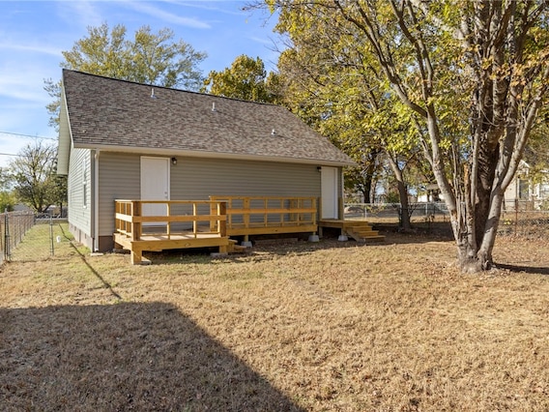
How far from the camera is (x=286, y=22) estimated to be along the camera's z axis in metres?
8.66

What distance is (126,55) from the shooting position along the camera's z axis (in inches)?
1020

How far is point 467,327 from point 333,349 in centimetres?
174

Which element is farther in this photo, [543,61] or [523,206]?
[523,206]

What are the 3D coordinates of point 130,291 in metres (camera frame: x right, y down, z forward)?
(-2.21, 1.31, 5.60)

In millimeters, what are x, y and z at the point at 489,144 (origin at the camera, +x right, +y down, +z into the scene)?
(4282, -1223, 7546)

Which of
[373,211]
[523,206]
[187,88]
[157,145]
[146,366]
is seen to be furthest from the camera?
[187,88]

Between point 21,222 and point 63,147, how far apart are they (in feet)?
12.3

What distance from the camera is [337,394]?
2858mm

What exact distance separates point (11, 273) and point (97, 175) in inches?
119

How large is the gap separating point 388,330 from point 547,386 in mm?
1443

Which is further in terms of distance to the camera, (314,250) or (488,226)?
(314,250)

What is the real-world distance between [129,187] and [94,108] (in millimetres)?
2553

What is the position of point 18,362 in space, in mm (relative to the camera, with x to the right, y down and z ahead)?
(-2298, 1403, 3266)

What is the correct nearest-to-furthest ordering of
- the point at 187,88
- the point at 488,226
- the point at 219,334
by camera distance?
the point at 219,334 < the point at 488,226 < the point at 187,88

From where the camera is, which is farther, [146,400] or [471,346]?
[471,346]

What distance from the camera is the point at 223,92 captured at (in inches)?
970

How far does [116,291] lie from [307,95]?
488 inches

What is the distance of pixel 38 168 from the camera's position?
31.0 m

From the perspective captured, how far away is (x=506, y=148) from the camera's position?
7075 mm

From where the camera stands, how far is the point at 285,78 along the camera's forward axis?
1753 cm

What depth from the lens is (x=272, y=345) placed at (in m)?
3.67

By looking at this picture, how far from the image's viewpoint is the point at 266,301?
5.15 metres
